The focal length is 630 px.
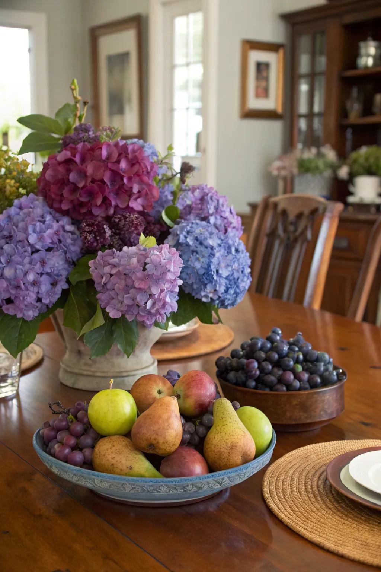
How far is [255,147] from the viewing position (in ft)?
14.7

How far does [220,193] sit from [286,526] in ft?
12.5

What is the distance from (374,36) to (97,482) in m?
4.01

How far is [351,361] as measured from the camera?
1.31 metres

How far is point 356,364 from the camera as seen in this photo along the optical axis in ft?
4.24

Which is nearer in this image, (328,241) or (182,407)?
(182,407)

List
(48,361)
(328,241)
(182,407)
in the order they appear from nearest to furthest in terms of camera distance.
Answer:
1. (182,407)
2. (48,361)
3. (328,241)

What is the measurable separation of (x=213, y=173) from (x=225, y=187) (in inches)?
6.4

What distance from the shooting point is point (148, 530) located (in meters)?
0.69

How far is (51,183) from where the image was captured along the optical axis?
3.32 feet

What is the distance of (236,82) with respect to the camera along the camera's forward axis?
4.34 metres

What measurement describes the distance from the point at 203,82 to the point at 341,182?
3.64ft

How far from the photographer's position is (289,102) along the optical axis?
4.54m

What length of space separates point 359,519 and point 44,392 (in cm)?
63

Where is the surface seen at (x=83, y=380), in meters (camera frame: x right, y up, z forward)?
(-0.19, -0.17, 1.13)

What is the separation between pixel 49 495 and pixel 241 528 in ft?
0.79

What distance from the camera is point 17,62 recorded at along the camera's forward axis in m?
7.11

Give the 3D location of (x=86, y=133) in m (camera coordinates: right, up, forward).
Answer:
(-0.17, 0.25, 1.04)

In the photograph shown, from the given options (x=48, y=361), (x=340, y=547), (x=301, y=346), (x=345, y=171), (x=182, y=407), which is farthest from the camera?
(x=345, y=171)

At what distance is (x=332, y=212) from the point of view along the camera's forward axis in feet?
6.25

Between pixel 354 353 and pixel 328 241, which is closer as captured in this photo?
pixel 354 353

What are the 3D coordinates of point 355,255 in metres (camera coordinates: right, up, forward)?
(0.92, 0.17, 3.54)

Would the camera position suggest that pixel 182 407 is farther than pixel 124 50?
No
